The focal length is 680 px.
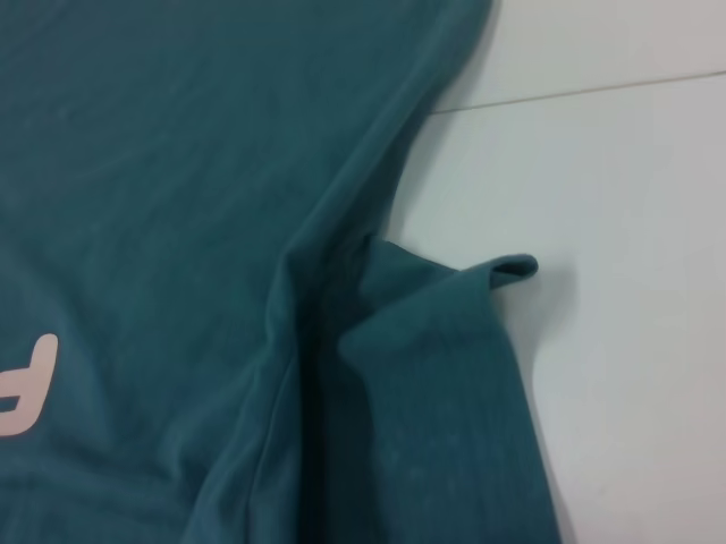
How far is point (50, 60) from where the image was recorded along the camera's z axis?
0.433 m

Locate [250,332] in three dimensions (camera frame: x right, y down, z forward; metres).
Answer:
(-0.047, 0.023, 0.271)

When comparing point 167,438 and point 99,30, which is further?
point 99,30

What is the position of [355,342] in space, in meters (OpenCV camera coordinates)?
(-0.005, 0.025, 0.252)

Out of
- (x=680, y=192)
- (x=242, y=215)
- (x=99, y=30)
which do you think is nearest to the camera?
(x=680, y=192)

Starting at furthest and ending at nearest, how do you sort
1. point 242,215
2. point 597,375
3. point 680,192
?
point 242,215 > point 680,192 > point 597,375

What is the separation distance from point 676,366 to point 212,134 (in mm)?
241

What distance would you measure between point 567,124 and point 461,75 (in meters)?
0.062

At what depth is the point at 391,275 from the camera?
0.869ft

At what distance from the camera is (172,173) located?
34.0cm

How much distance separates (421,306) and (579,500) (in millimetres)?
81

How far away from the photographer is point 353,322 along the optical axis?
25.9cm

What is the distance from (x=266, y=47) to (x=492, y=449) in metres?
0.260

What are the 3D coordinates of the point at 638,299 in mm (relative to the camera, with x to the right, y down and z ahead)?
(93, 9, 239)

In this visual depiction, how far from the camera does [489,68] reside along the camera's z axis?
12.80 inches

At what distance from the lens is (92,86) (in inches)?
15.89

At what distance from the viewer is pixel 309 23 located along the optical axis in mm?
382

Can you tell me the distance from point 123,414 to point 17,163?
189 mm

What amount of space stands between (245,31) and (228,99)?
0.187 ft

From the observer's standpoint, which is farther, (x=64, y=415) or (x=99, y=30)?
(x=99, y=30)

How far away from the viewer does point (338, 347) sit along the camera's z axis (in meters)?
0.254

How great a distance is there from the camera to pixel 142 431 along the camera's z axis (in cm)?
25.9

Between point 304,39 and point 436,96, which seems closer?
point 436,96
